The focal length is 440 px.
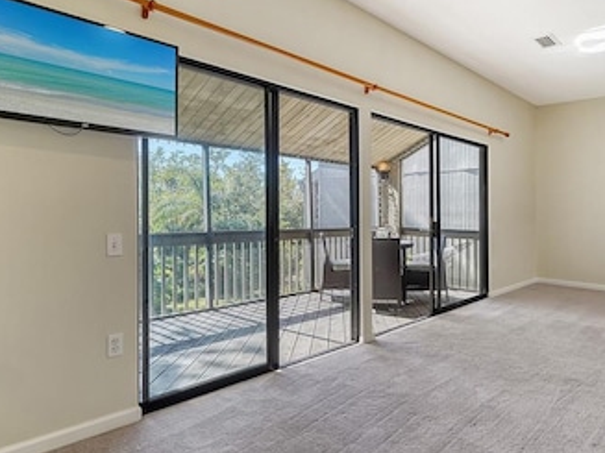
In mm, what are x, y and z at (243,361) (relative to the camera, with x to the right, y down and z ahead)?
(-389, 957, 3307)

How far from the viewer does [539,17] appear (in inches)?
140

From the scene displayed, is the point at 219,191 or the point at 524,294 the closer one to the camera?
the point at 219,191

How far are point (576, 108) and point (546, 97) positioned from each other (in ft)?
1.87

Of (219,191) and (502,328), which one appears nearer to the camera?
(219,191)

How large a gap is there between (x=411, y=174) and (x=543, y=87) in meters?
2.17

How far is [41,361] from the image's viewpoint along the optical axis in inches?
91.8

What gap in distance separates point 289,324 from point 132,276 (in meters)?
2.16

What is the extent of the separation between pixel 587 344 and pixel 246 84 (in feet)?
11.6

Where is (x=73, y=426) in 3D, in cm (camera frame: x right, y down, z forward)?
(-111, 98, 243)

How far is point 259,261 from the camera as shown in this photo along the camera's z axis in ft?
10.8

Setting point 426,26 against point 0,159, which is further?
point 426,26

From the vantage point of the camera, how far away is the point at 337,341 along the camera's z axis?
13.0ft

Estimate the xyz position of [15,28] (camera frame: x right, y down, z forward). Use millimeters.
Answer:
(-1236, -881, 2094)

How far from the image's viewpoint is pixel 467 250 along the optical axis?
5898 mm

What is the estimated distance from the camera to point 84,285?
2.44m

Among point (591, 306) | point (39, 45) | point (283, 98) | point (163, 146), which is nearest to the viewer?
point (39, 45)

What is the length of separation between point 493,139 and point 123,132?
4.81 m

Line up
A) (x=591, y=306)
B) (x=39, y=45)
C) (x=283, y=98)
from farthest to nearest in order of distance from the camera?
(x=591, y=306) > (x=283, y=98) > (x=39, y=45)

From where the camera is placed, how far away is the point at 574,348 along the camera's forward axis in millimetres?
3509

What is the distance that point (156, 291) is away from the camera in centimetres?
283

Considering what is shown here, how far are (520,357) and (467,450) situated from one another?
155 centimetres

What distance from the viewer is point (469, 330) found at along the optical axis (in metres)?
4.17
